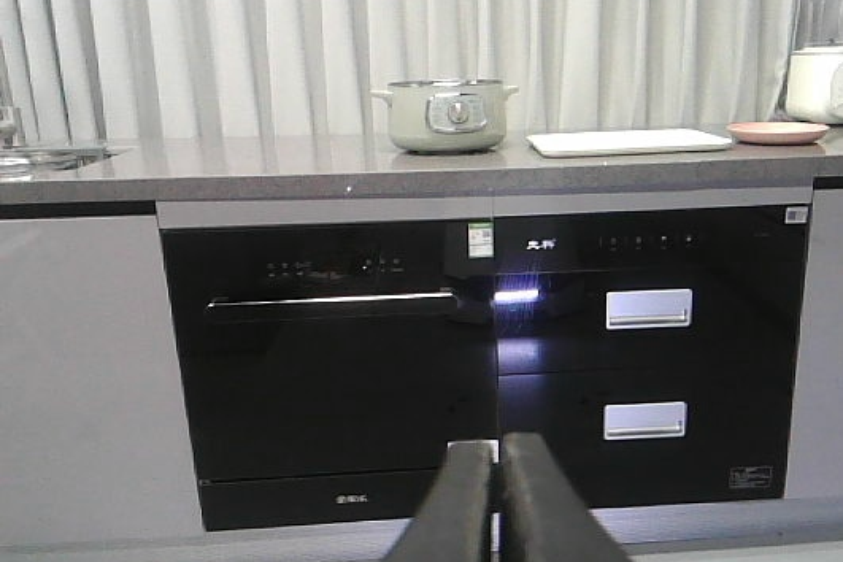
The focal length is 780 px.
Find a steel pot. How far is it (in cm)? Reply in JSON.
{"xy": [435, 115], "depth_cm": 150.3}
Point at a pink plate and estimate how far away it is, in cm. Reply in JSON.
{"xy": [767, 134], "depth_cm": 155.6}
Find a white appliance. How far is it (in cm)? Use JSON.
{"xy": [842, 64], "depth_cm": 178.3}
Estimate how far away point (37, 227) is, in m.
1.36
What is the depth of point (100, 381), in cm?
144.5
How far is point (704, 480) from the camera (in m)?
1.61
